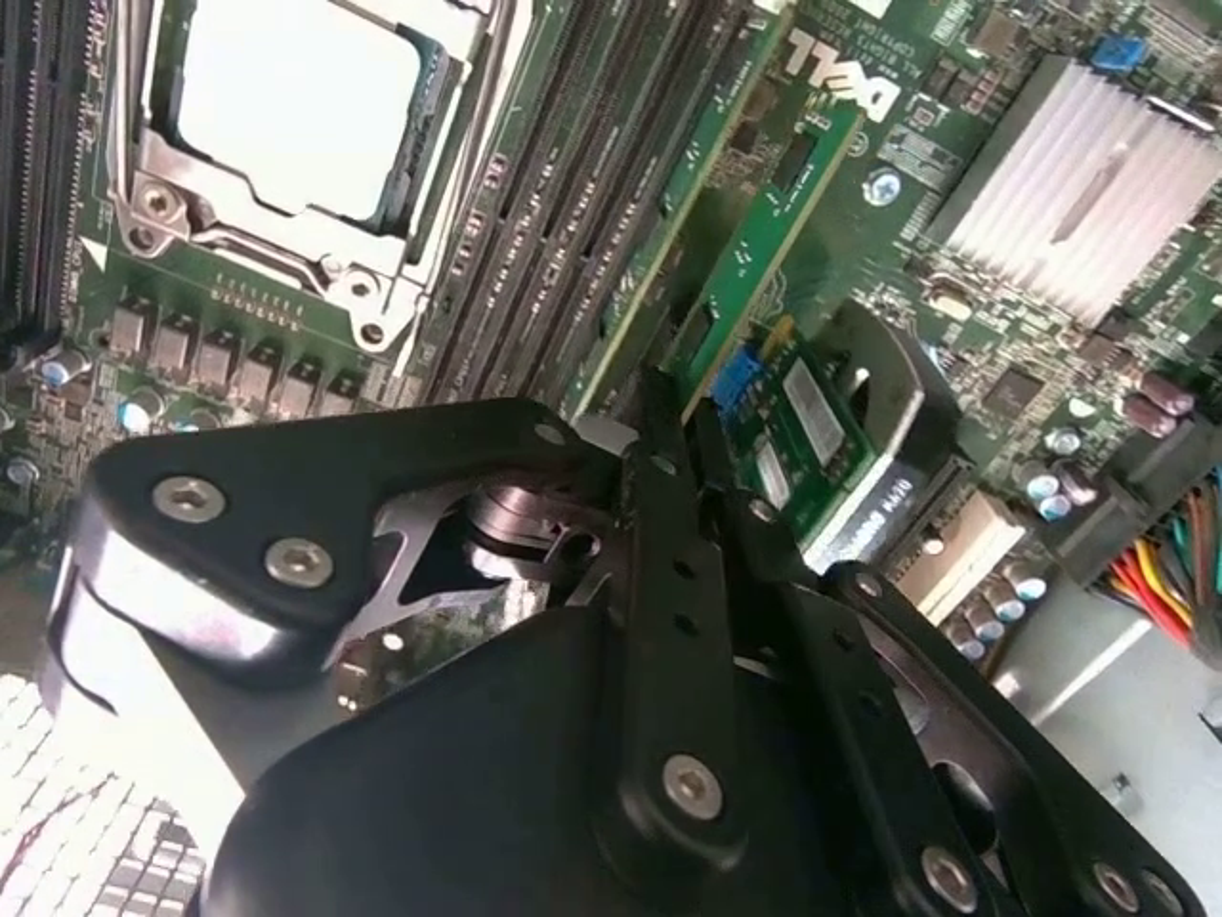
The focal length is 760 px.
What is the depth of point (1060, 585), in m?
0.225
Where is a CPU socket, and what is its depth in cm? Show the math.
Position in the image: (294, 138)
Edges: (109, 176), (474, 176)
Apparent span = 474 − 109 = 365 px
Physical span ≈ 8.1 cm
Distance from the camera = focal length × physical span / apparent span = 760 × 8.1 / 365 = 16.9 cm
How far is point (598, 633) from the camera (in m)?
0.087
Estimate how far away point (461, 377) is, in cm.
19.3
